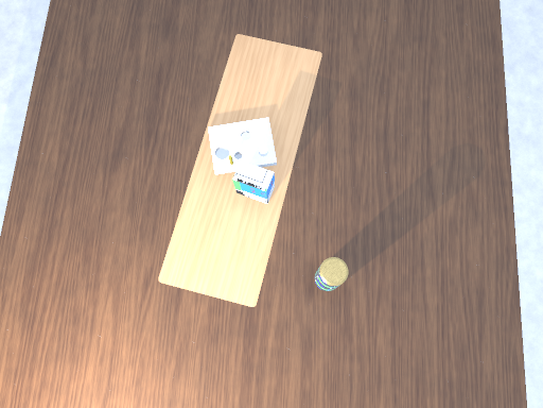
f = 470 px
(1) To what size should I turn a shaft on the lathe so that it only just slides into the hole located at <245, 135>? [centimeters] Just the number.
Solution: 2.3
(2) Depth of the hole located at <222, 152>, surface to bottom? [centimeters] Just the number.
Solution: 1.3
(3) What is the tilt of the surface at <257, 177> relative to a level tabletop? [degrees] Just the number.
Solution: 0
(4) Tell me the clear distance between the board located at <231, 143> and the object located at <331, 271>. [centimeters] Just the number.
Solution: 24.7
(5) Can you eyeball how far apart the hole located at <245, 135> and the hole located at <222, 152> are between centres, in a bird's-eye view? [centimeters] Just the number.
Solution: 6.6
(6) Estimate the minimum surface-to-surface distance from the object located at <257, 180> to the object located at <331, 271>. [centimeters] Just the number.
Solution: 17.8
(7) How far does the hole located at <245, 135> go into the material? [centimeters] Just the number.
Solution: 0.9
